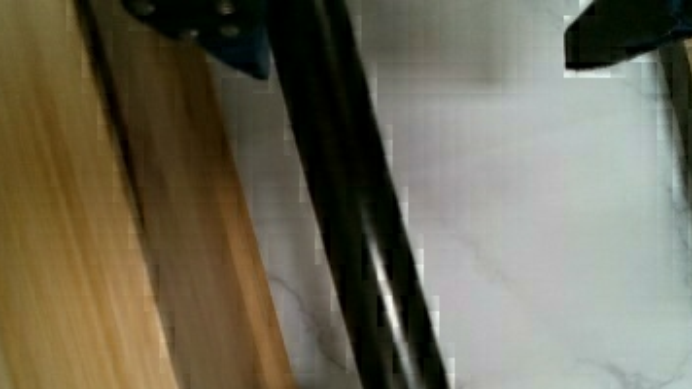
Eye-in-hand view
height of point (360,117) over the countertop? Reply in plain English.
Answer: Point (360,117) is 0.089 meters above the countertop.
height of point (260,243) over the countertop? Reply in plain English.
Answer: Point (260,243) is 0.000 meters above the countertop.
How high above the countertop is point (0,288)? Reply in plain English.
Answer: Relative to the countertop, the height of point (0,288) is 0.132 meters.
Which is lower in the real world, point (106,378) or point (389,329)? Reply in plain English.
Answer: Of point (106,378) and point (389,329), point (389,329) is lower.
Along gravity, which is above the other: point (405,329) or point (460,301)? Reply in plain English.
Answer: The one that's higher is point (405,329).
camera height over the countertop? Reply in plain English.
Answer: The camera is 0.237 meters above the countertop.
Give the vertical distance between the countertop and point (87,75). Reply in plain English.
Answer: Point (87,75) is 0.132 meters above the countertop.
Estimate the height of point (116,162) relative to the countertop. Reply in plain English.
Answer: Relative to the countertop, the height of point (116,162) is 0.131 meters.
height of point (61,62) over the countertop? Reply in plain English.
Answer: Relative to the countertop, the height of point (61,62) is 0.132 meters.
